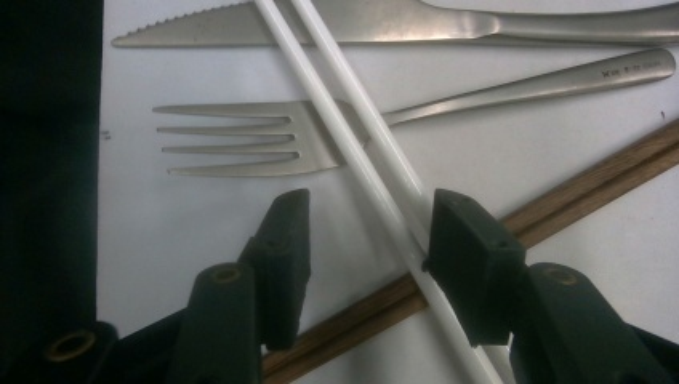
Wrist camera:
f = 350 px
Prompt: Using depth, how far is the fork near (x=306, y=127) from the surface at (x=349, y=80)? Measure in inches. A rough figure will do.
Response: 1 inch.

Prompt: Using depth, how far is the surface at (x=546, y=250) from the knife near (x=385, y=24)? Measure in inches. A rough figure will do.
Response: 4 inches.

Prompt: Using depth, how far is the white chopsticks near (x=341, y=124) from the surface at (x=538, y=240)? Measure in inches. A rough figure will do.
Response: 3 inches.

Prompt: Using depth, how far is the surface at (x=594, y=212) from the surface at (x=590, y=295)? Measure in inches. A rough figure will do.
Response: 4 inches.

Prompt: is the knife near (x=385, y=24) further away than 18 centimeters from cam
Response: No.

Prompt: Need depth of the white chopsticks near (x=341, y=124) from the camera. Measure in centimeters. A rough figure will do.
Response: 12 centimeters.

